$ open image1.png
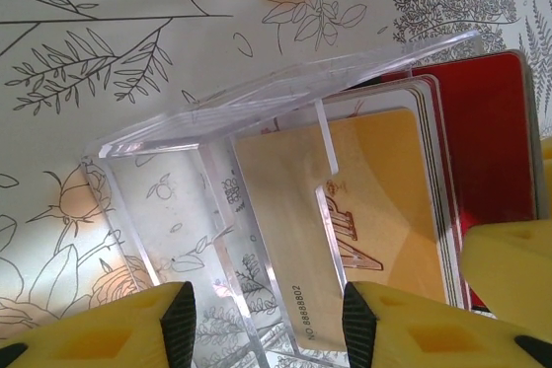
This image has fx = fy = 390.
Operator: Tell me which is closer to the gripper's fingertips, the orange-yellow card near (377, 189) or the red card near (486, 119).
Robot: orange-yellow card
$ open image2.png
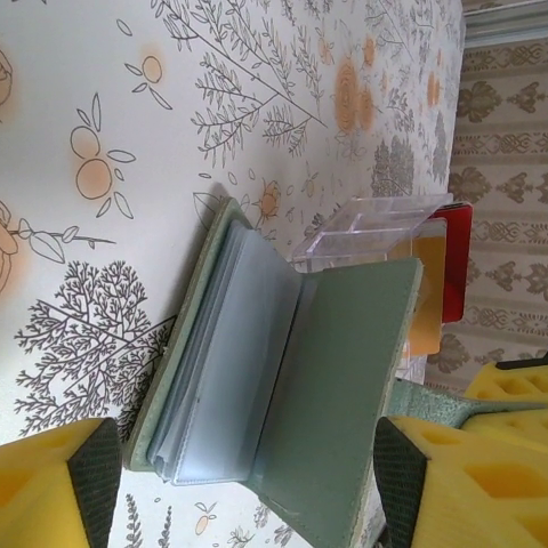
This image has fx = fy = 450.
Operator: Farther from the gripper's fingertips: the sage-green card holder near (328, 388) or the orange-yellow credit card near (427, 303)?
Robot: orange-yellow credit card
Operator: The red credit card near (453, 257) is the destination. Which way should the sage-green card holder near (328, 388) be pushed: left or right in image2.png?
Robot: right
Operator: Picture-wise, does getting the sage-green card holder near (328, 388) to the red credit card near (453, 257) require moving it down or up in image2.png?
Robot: up
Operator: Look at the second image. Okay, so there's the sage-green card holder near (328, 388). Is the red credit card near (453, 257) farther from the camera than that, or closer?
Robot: farther
